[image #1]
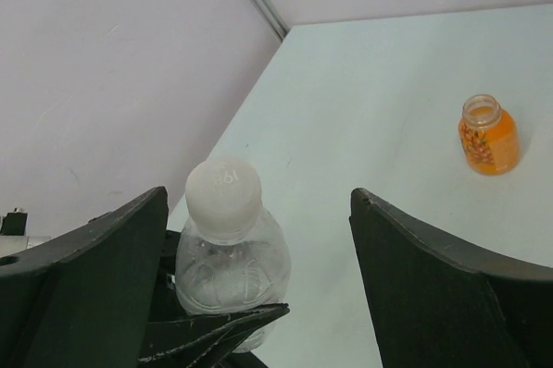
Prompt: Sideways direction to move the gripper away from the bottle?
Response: left

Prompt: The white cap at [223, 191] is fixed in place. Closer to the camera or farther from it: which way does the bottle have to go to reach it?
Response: closer

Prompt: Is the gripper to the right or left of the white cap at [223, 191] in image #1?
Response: right

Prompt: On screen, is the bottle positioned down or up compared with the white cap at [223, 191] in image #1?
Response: up

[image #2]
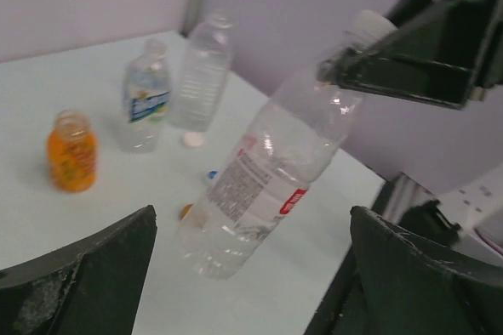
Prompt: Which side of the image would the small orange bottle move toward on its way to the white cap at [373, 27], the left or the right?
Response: right

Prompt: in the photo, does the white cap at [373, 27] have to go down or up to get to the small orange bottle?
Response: down

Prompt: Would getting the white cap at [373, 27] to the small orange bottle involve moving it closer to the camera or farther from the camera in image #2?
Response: farther

